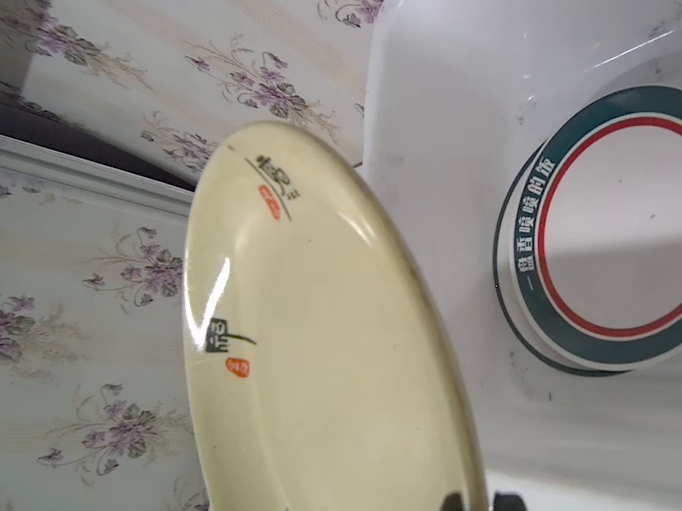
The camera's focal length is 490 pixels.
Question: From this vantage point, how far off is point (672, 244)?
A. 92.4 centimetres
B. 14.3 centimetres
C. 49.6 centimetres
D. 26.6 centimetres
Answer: D

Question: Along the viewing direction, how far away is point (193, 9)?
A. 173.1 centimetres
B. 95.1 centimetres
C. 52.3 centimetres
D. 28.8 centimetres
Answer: C

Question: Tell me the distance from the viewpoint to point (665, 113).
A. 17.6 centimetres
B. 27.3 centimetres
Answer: B

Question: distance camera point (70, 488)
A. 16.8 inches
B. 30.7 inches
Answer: B

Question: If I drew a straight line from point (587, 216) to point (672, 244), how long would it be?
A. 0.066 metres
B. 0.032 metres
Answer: A

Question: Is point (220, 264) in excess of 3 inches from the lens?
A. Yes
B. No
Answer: A

